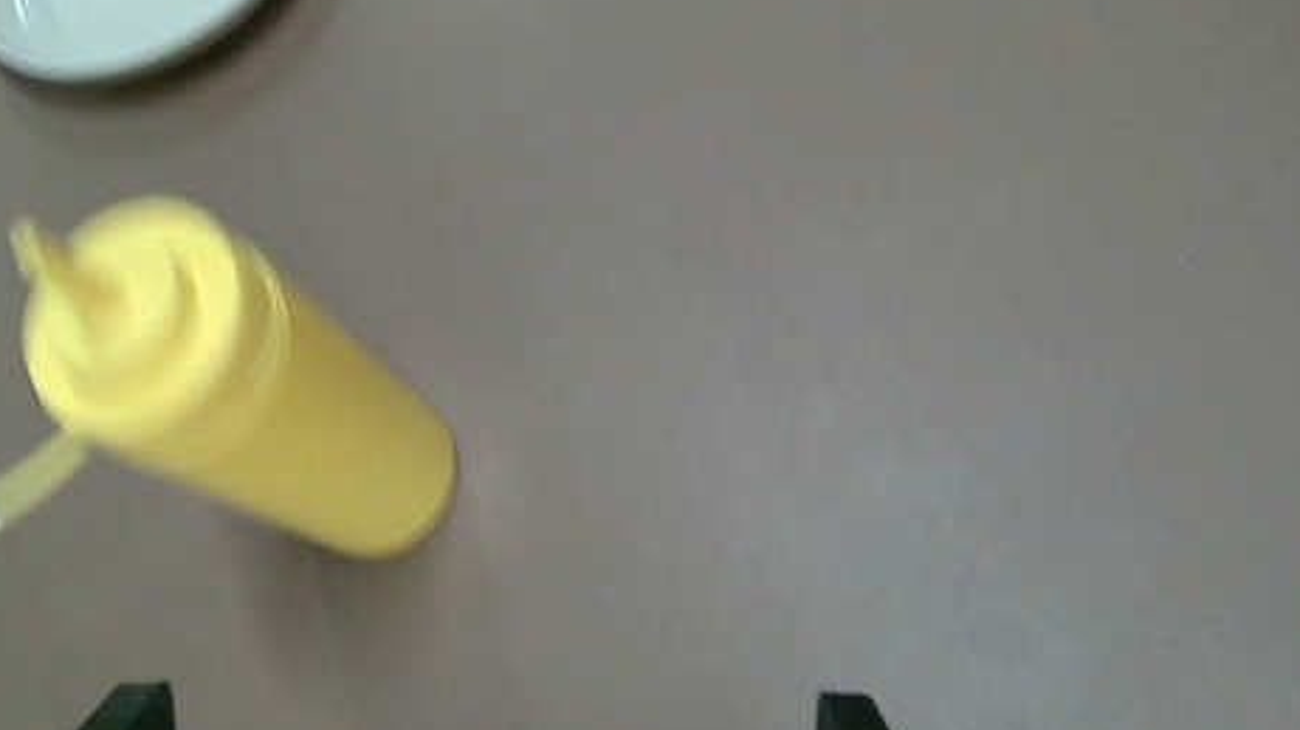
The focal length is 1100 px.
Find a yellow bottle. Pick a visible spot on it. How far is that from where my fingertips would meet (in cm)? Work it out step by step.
Where the fingertips would meet: pixel (504, 717), depth ≈ 16.4 cm
Yellow bottle: pixel (179, 356), depth ≈ 26.6 cm
Ahead = object depth − fingertip depth = 26.6 − 16.4 = 10.2 cm
Right of the fingertips ≈ -8.6 cm
Down from the fingertips ≈ -5.1 cm
Straight-line distance = √(ahead² + right² + down²) = √(10.2² + (-8.6)² + (-5.1)²) = 14.3 cm
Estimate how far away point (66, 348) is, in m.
0.264
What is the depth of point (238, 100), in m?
0.505
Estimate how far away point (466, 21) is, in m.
0.491
